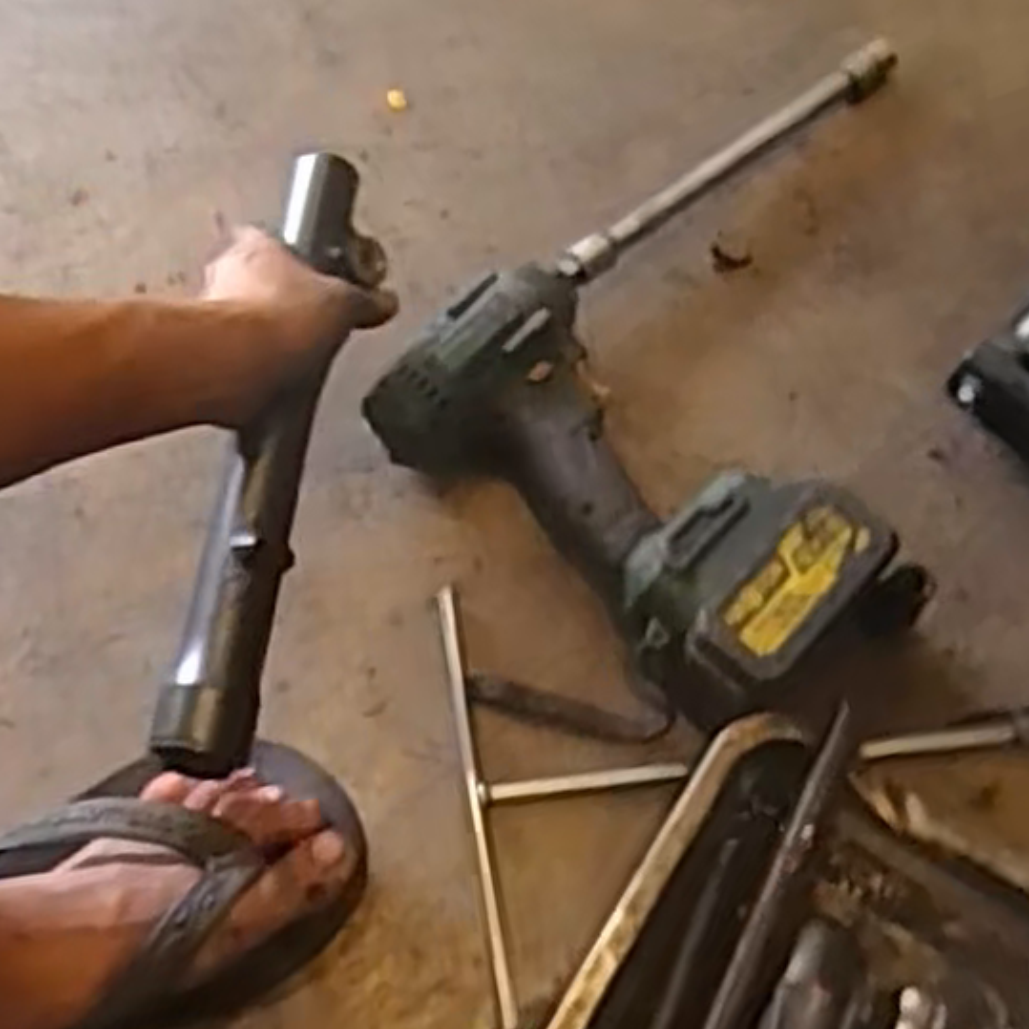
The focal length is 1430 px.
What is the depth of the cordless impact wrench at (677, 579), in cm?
70.4
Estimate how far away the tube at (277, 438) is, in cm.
65.8
